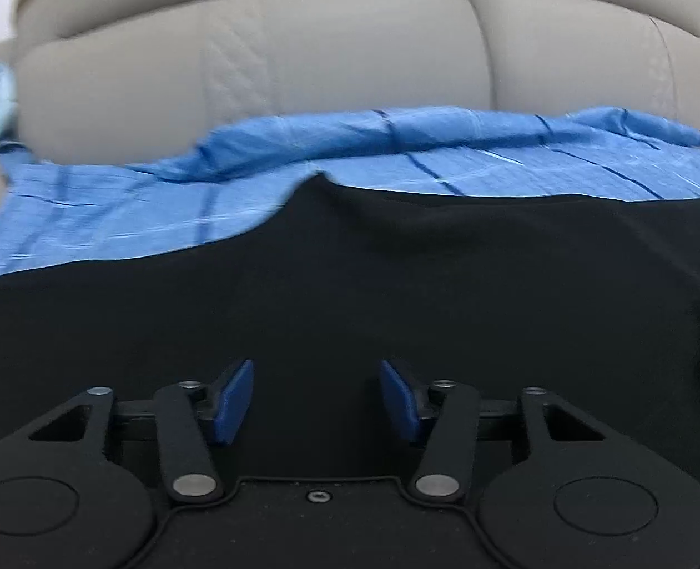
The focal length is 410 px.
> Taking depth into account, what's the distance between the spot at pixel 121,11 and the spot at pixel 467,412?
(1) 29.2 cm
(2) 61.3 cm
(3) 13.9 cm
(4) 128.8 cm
(2) 61.3 cm
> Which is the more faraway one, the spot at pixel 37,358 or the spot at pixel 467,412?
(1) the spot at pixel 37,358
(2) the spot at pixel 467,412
(1) the spot at pixel 37,358
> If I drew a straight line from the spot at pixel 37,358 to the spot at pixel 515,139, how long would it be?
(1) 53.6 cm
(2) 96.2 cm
(1) 53.6 cm
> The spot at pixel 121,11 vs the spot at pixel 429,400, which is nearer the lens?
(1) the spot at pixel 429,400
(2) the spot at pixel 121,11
(1) the spot at pixel 429,400
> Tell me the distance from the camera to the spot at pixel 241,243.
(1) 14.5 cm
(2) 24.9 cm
(2) 24.9 cm
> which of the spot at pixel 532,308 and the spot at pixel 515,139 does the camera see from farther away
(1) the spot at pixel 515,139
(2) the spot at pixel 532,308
(1) the spot at pixel 515,139
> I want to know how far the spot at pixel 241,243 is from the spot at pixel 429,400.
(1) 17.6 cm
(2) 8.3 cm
(1) 17.6 cm
